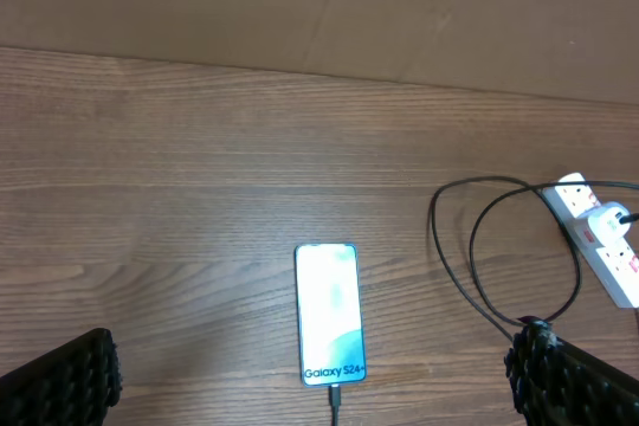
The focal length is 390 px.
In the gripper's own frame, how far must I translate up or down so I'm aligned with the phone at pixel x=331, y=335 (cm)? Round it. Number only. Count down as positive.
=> 25
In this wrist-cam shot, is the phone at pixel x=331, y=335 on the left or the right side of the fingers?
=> right
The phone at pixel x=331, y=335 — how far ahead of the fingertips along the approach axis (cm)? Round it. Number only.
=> 26
